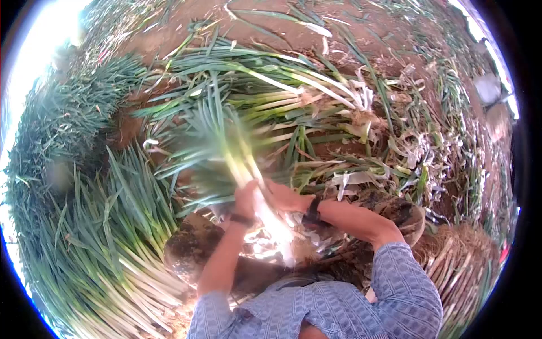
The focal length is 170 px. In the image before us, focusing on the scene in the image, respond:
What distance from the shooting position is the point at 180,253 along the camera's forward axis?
338mm

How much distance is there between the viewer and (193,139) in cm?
87.2

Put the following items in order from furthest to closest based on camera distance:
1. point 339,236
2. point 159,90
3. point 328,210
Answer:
point 159,90 > point 339,236 > point 328,210

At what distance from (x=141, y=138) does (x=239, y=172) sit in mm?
756

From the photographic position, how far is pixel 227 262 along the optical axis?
349mm

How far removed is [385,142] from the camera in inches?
28.64

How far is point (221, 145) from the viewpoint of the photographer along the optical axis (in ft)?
2.07

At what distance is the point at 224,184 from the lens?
2.522ft

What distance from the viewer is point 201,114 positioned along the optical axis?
0.72 m

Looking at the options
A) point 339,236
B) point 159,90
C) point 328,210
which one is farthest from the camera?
point 159,90

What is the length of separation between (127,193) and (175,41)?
1.07 meters

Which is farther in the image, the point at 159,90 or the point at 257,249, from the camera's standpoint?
the point at 159,90

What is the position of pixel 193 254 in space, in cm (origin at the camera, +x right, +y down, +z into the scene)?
(-15.8, 22.1, 35.2)

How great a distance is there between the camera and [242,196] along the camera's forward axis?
481 millimetres

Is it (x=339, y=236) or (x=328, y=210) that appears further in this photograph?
(x=339, y=236)

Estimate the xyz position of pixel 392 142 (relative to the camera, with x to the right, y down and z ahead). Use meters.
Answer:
(0.660, -0.099, 0.669)

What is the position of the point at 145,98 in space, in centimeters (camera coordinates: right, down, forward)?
(-71.1, -40.1, 85.0)

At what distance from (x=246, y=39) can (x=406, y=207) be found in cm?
114.5

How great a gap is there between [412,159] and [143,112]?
5.098ft

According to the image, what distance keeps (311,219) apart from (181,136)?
772 mm

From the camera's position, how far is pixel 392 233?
26.1cm

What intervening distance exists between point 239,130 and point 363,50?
967mm
